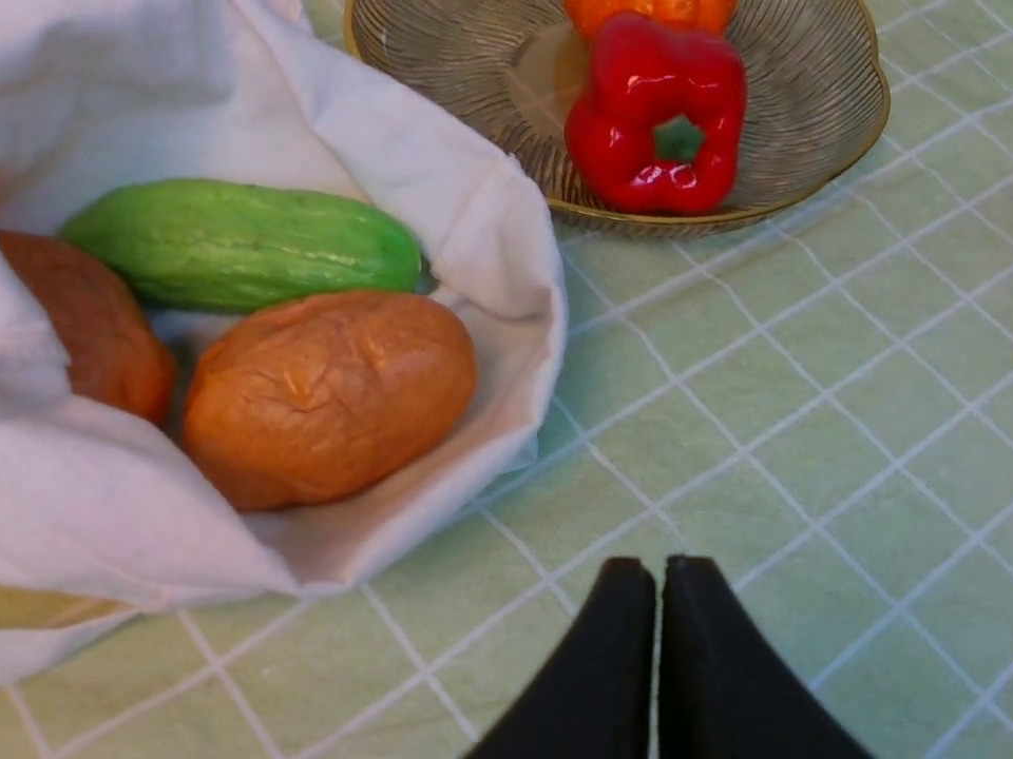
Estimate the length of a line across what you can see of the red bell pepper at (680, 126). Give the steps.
Actual size: about 6.9 cm
Opposite edges: (579, 98), (738, 142)
Size in the image = sqrt((738 - 579)^2 + (142 - 98)^2) = 165 px
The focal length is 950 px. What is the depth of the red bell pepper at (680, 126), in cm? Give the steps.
Depth = focal length * actual size / size in the image = 950 * 6.9 / 165 = 39.7 cm
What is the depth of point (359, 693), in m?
0.294
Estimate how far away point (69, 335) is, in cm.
27.5
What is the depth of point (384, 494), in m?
0.303
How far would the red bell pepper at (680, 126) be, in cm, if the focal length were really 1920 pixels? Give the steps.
Depth = focal length * actual size / size in the image = 1920 * 6.9 / 165 = 80.3 cm
